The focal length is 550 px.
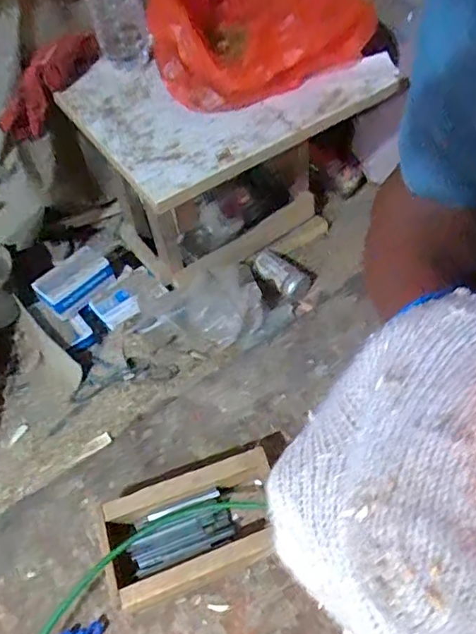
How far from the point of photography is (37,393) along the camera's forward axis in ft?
3.010

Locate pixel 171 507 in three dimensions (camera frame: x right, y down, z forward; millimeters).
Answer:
(-89, 255, 727)

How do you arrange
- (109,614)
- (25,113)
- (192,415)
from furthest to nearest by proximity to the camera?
(192,415) > (25,113) > (109,614)

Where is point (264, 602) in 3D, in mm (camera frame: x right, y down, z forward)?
(34, 374, 691)

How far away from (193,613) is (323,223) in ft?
2.370

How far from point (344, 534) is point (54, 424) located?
2.792 feet

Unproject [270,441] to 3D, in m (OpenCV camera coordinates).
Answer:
(0.050, 0.190, 0.826)

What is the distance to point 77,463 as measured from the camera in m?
0.823

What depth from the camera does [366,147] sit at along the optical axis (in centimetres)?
106.8

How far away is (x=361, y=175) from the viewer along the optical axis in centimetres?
110.3

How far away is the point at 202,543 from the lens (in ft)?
2.362

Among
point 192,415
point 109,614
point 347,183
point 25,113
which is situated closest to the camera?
point 109,614

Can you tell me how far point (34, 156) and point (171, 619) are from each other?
671 mm

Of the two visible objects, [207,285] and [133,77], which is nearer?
[133,77]

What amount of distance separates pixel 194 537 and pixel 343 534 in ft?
2.192

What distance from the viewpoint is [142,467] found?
80.9cm

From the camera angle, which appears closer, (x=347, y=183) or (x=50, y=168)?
(x=50, y=168)

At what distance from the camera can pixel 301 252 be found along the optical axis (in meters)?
1.077

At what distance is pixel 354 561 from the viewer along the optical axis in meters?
0.104

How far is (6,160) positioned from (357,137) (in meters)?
0.603

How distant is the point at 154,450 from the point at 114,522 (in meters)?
0.138

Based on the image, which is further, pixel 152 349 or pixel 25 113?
pixel 152 349

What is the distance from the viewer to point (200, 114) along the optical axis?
29.24 inches
